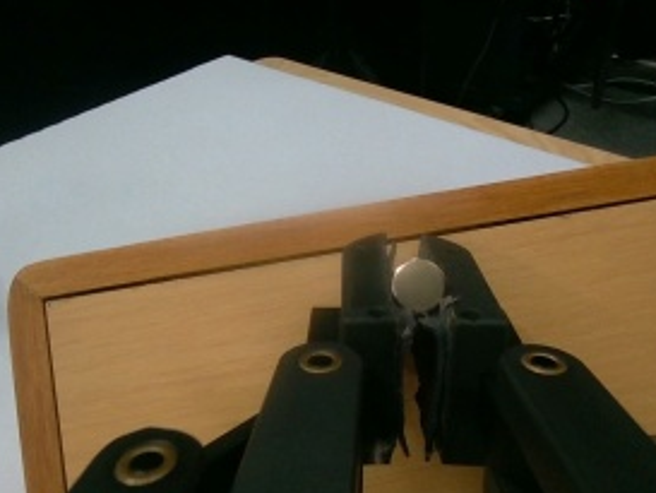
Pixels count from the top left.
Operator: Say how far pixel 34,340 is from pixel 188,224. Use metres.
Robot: Approx. 0.283 m.
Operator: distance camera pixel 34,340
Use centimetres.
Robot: Approx. 9.6 cm.
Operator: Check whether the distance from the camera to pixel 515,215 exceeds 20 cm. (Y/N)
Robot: N.
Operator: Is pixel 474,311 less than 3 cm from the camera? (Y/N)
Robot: N.
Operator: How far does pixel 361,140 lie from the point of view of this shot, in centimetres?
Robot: Approx. 44.2 cm.
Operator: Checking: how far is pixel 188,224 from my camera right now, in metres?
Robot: Approx. 0.374 m.
